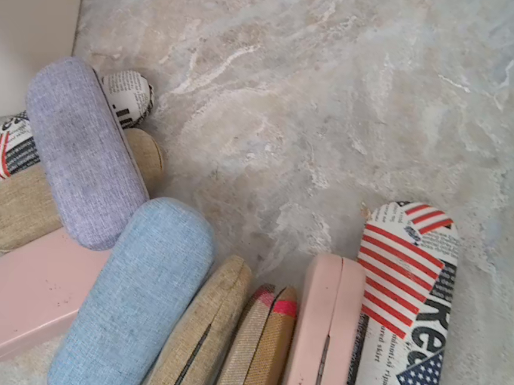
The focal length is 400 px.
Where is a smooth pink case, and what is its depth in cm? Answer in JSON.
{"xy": [20, 298], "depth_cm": 31.1}
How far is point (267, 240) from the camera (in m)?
0.317
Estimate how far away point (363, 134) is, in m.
0.330
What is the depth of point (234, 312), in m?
0.250
